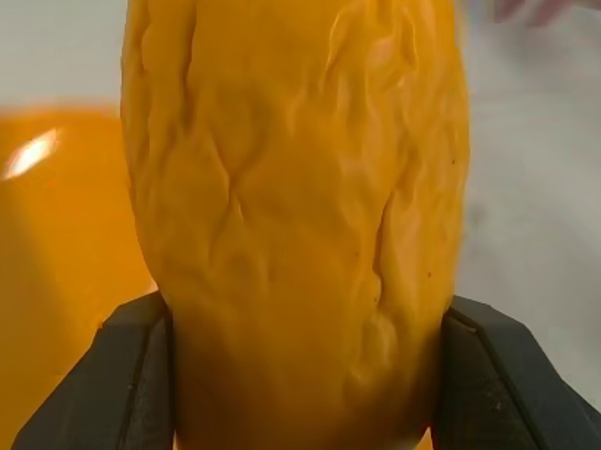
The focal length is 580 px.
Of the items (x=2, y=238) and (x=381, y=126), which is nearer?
(x=381, y=126)

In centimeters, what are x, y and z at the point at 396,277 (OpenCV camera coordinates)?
(1.2, 0.7, 7.6)

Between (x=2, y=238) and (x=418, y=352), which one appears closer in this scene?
(x=418, y=352)

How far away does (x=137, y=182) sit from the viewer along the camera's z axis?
0.081 meters

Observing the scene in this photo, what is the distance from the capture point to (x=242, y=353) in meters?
0.075

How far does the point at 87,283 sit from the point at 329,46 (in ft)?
0.453

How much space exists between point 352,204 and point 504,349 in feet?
0.087

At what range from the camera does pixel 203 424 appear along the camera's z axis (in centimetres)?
8.1

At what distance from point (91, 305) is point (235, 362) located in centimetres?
11.8

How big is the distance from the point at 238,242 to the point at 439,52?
0.036m

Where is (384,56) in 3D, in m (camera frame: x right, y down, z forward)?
(0.010, -0.021, 0.074)

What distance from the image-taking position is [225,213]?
0.241 ft

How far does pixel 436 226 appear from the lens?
8.0 centimetres

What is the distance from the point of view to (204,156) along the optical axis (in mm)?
74

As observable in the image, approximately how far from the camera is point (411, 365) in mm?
80

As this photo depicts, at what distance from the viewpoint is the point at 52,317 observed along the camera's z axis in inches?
6.69

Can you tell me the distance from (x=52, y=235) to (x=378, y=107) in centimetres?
14.6

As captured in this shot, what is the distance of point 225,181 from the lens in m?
0.073

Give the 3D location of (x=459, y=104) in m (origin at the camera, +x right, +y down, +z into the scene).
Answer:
(0.022, -0.017, 0.084)
